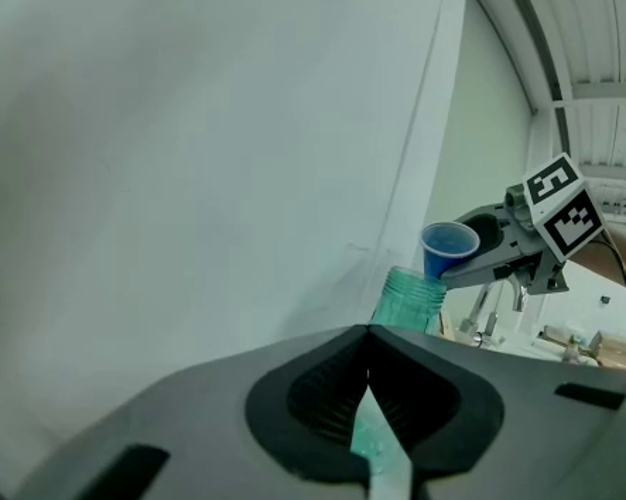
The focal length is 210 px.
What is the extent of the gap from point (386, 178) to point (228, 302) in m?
0.263

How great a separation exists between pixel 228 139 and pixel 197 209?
76mm

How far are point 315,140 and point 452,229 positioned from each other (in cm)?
20.5

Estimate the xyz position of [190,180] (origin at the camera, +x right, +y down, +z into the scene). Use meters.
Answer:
(-0.121, -0.063, 0.194)

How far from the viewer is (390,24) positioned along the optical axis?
0.709ft

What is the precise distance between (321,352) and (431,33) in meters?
0.539

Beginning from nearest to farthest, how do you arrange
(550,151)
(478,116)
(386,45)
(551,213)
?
(551,213) < (386,45) < (478,116) < (550,151)

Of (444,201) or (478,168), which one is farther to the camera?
(478,168)

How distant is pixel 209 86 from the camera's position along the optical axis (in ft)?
0.569

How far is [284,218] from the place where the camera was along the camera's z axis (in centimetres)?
24.3

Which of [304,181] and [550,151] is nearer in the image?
[304,181]

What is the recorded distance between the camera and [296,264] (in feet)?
0.863

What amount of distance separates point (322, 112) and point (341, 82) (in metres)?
0.053

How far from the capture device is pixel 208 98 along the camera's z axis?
0.580 feet

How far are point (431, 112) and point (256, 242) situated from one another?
0.361m

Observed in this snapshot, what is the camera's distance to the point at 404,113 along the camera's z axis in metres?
0.271

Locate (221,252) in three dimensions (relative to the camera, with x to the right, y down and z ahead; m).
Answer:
(-0.096, 0.003, 0.224)

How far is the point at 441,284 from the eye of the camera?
0.187 m

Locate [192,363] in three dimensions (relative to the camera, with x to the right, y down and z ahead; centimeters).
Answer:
(-14.5, 13.5, 23.7)

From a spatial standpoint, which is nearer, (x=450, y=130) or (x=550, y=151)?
(x=450, y=130)

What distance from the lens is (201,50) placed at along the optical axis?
6.17 inches

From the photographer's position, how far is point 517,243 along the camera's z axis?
150mm

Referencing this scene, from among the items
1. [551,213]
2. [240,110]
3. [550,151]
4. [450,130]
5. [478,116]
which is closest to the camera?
[551,213]
